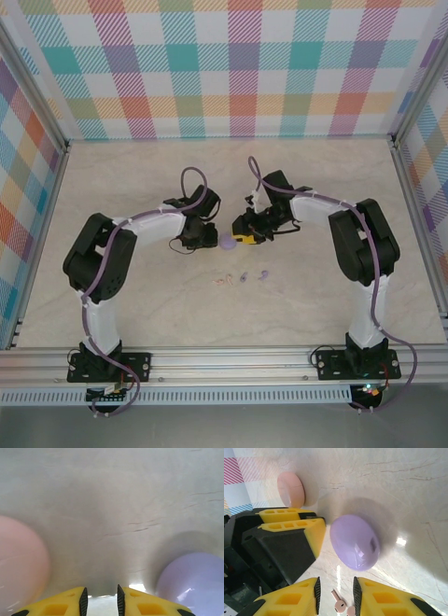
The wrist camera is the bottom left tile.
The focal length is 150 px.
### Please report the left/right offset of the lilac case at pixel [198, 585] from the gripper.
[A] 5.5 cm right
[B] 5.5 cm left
A

